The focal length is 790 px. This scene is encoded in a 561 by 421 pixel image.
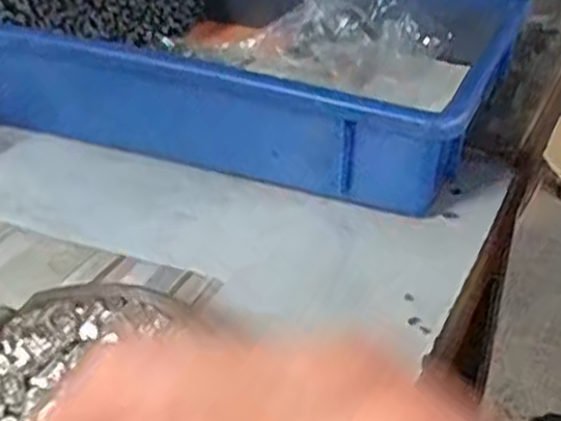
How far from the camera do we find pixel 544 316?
151.0 centimetres

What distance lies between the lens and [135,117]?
51.5 centimetres

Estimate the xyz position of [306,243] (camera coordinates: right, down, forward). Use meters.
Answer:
(0.015, 0.019, 0.451)

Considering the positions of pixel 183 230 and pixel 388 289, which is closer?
pixel 388 289

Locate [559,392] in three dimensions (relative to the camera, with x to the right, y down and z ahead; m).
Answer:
(0.483, 0.318, 1.320)

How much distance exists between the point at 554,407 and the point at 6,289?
3.659ft

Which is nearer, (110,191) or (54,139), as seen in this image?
(110,191)

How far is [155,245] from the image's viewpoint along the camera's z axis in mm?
447

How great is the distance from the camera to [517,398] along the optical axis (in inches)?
50.98

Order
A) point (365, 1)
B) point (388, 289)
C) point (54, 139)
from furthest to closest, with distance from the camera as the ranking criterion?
point (365, 1), point (54, 139), point (388, 289)

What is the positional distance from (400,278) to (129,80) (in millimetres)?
211

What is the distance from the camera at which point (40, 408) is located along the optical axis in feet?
1.044

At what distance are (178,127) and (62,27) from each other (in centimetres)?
14.2

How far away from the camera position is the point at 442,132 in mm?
421

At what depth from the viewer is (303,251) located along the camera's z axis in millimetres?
446

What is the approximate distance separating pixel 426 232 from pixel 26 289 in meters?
0.217

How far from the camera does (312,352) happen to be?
0.153 m

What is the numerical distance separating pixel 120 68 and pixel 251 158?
96 millimetres

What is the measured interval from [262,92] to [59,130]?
0.167 m

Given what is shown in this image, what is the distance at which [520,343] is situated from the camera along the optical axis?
1.390 metres

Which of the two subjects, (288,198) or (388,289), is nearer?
(388,289)

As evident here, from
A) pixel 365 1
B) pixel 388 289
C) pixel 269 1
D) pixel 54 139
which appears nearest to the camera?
pixel 388 289

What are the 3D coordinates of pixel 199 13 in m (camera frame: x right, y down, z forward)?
(-0.073, -0.181, 0.739)
